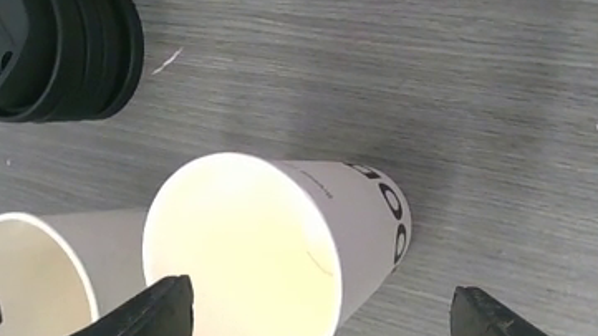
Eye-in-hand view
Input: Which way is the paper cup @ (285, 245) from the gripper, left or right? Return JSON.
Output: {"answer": "left"}
